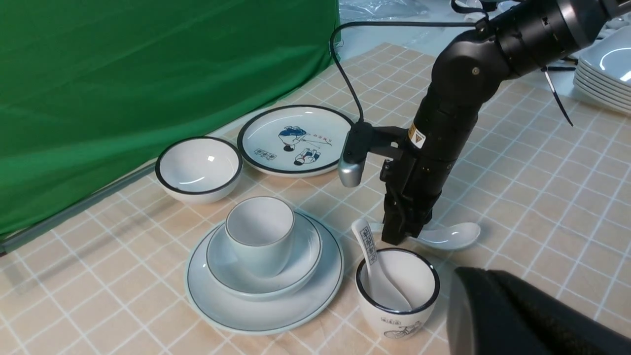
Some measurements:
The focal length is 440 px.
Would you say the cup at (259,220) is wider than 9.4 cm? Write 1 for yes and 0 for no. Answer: 0
